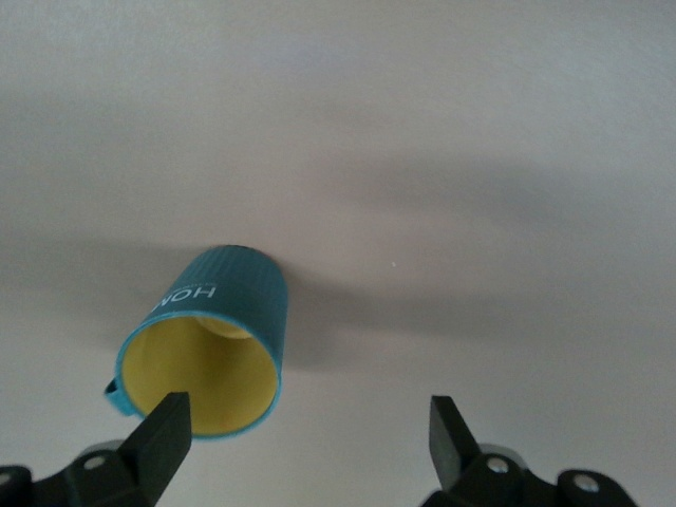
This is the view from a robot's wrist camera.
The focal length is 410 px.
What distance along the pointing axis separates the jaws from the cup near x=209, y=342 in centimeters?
Approx. 12.7 cm.
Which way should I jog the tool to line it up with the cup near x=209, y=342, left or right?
Left.
